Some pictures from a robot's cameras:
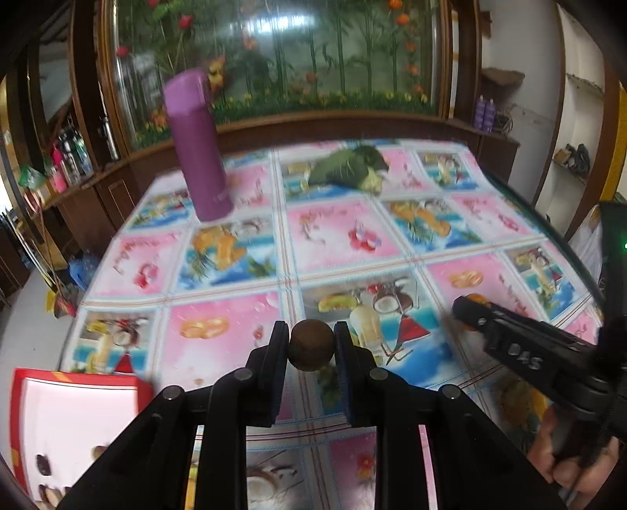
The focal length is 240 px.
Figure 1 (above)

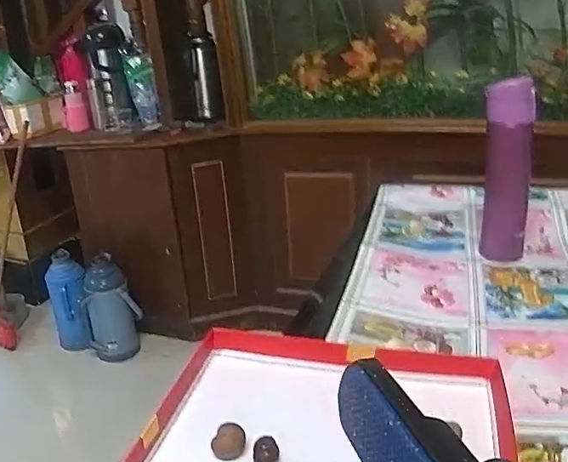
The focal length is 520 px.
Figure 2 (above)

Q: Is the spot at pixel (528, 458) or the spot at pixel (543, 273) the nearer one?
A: spot at pixel (528, 458)
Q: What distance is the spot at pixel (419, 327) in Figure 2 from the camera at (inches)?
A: 20.8
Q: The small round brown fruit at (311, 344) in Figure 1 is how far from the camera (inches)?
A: 4.2
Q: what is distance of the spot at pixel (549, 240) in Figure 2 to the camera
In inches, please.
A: 27.1
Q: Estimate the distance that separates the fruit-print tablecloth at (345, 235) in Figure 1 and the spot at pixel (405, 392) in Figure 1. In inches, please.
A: 9.9
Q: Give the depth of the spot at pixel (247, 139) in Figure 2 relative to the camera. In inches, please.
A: 65.2
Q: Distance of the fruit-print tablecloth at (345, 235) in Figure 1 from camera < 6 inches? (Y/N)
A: N
